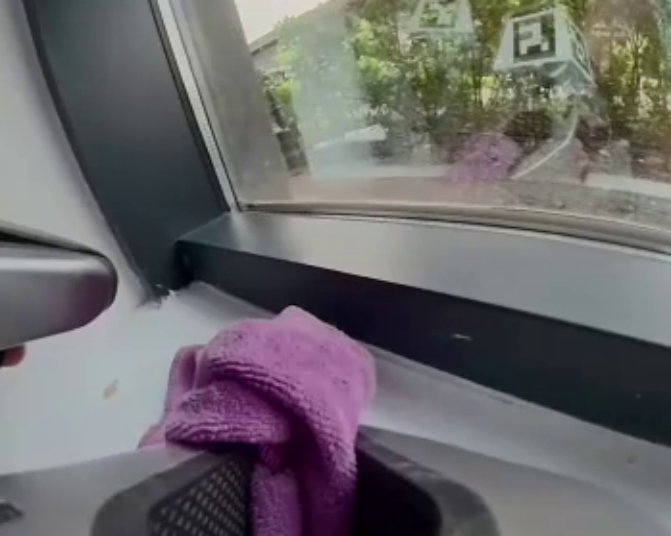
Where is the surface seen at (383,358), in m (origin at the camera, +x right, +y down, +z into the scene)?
(0.028, 0.051, 0.161)

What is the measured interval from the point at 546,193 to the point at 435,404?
5.19 inches

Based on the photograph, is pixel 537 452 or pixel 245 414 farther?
pixel 537 452

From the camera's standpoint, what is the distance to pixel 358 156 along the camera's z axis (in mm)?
215

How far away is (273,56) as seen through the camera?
8.24 inches

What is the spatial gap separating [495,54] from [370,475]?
199mm

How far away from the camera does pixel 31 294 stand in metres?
0.059

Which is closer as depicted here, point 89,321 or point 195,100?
point 89,321

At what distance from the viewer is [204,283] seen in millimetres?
284

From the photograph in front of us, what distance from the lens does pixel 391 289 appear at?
0.137 meters

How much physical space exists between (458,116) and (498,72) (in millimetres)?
34

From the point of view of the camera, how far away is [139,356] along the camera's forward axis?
0.208 metres

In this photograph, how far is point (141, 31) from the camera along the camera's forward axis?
0.193 m

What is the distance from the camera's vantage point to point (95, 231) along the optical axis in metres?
0.234

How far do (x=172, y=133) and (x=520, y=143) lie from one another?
0.285m

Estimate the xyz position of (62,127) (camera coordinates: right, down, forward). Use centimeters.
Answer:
(-24.7, -13.4, 18.7)

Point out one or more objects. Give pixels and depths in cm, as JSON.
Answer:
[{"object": "frame rail", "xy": [554, 354], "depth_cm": 10.0}]

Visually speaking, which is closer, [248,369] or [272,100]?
[248,369]
